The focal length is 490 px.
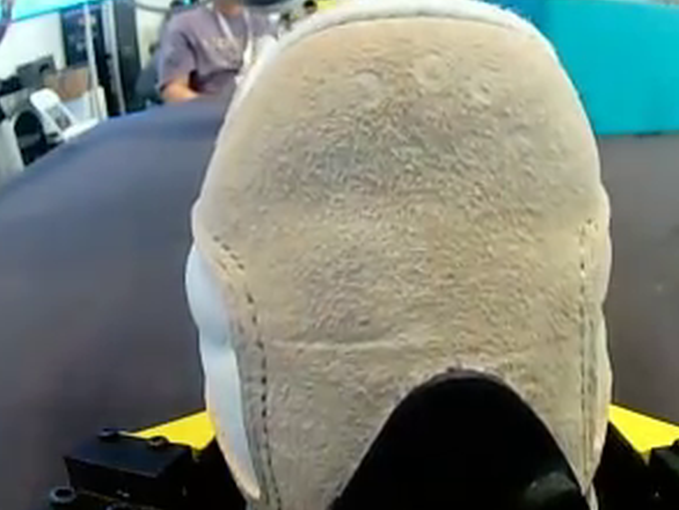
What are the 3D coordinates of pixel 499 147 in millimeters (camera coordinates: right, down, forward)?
(22, -15, 64)

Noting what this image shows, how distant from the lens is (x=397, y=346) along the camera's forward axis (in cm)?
6.5

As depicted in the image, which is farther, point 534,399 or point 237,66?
point 237,66

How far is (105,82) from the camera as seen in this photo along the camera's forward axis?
4.19 metres

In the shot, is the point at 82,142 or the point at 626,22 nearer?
the point at 626,22

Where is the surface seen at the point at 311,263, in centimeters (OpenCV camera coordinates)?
(-0.4, 0.1, 6.7)

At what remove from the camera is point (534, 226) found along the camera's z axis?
2.58 inches

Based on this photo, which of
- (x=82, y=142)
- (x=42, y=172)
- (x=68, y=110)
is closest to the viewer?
(x=42, y=172)

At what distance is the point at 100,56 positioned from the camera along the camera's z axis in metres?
4.09

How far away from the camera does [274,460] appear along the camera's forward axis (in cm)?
7.0

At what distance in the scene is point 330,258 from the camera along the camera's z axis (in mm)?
67

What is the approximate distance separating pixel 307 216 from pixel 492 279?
27 mm

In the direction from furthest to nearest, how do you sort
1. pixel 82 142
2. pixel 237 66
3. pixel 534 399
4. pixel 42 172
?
pixel 237 66, pixel 82 142, pixel 42 172, pixel 534 399

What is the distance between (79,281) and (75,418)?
12.5 centimetres

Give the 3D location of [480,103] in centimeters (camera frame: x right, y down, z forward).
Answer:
(1.9, -2.1, 6.3)

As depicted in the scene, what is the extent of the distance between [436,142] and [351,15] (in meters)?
0.02

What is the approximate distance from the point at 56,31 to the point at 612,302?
5.27 metres

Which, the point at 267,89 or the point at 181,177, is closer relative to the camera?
the point at 267,89

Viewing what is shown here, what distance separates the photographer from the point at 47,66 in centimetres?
354.2

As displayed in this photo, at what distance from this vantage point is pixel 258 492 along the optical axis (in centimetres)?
7.3

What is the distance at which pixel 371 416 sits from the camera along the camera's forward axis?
0.07 m

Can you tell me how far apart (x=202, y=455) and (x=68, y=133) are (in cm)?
383.1

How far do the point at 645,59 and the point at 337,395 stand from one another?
47.6cm
